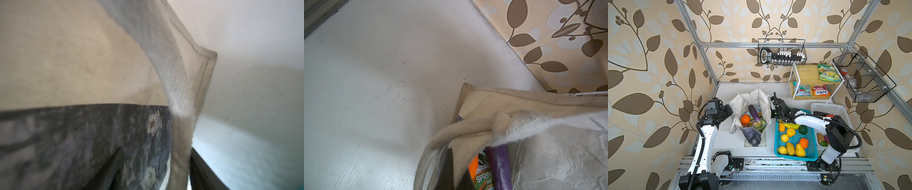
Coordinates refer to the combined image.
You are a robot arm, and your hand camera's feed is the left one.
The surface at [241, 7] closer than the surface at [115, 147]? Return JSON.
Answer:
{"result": false}
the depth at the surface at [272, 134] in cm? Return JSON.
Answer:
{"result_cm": 13.9}
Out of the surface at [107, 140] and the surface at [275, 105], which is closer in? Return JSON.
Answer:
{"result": "surface at [107, 140]"}
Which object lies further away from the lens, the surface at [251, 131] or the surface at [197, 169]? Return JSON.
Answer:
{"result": "surface at [251, 131]"}
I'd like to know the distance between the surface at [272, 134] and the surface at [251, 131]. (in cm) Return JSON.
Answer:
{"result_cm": 2.2}
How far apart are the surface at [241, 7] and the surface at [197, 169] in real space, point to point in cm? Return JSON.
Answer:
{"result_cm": 25.9}
